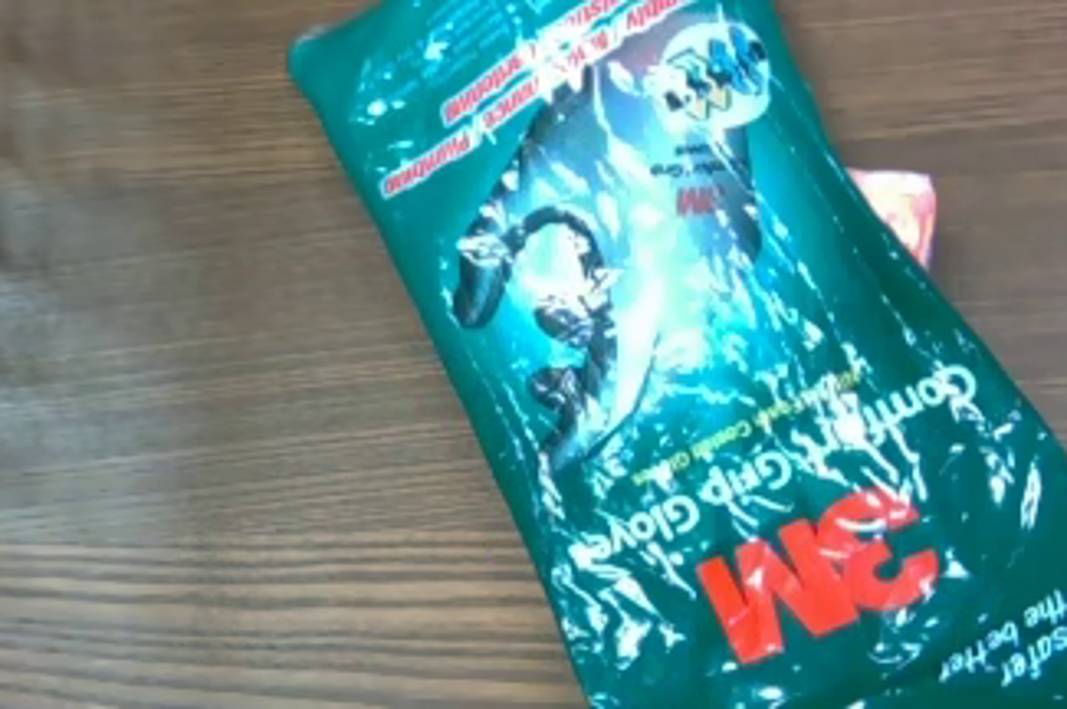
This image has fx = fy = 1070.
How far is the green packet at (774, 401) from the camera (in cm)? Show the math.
Physical size ≈ 12.7 cm
Opposite edges: (532, 553), (941, 297)
Apparent size = √((941 - 532)² + (553 - 297)²) = 483 px
Depth = focal length × physical size / apparent size = 1070 × 12.7 / 483 = 28.1 cm
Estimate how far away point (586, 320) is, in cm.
30.4
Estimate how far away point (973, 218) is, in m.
0.323
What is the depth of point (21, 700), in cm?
34.1
